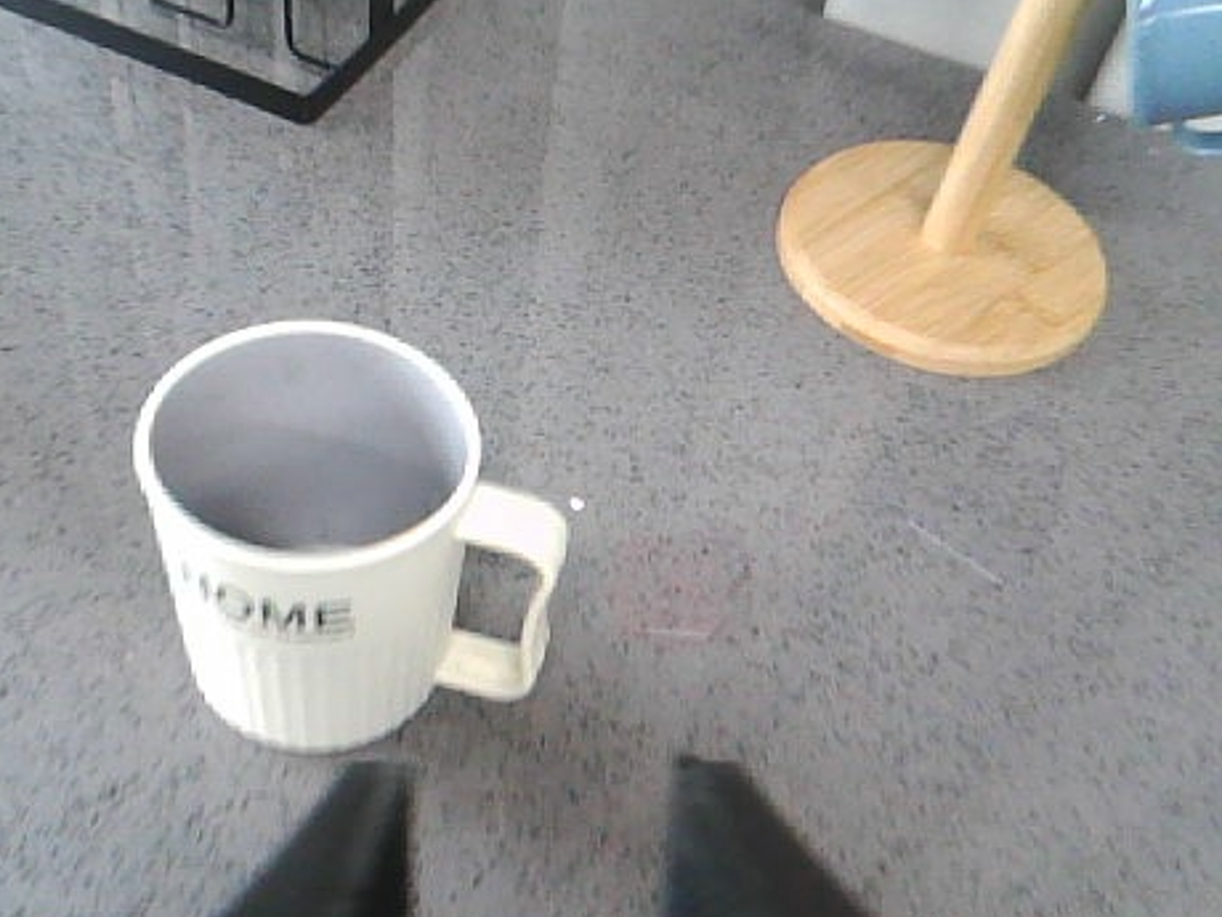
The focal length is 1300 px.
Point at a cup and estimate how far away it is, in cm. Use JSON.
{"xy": [320, 575], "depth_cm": 29.9}
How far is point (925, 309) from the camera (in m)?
0.499
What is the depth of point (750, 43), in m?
0.605
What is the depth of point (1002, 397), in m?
0.490
